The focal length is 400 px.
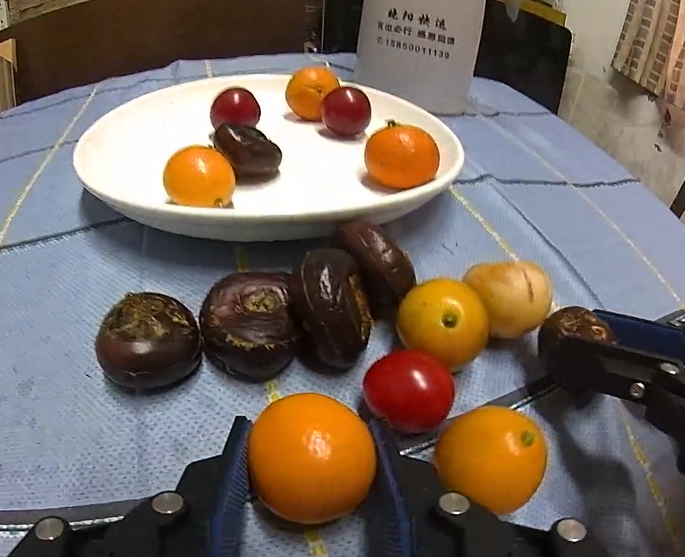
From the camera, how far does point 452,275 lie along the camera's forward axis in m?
0.204

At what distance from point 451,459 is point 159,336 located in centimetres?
10.2

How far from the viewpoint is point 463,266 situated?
0.693 feet

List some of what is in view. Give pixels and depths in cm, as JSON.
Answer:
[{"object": "tall white thermos", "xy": [419, 1], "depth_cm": 33.2}, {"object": "pale yellow fruit", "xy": [510, 296], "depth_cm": 14.9}, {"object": "white plate", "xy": [121, 176], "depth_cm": 21.9}, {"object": "small orange", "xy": [312, 458], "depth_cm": 8.8}, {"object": "red tomato", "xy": [409, 390], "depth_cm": 12.1}]

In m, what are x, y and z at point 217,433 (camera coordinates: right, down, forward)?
(-0.043, 0.053, 0.125)

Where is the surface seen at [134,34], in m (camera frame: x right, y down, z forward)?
(-0.528, -0.681, 0.817)

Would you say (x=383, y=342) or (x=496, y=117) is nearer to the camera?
(x=383, y=342)

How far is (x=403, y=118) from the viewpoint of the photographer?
0.309m

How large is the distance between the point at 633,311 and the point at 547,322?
117 mm

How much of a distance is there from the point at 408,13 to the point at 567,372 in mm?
374

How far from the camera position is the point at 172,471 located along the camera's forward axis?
0.111 m

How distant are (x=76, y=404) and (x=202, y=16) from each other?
110.8 centimetres

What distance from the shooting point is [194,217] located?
0.154m

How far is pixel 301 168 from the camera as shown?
10.13 inches

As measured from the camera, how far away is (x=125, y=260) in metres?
0.182

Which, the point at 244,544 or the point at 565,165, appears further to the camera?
the point at 565,165

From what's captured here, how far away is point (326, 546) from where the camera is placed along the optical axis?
101 mm

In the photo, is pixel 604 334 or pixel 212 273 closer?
pixel 604 334
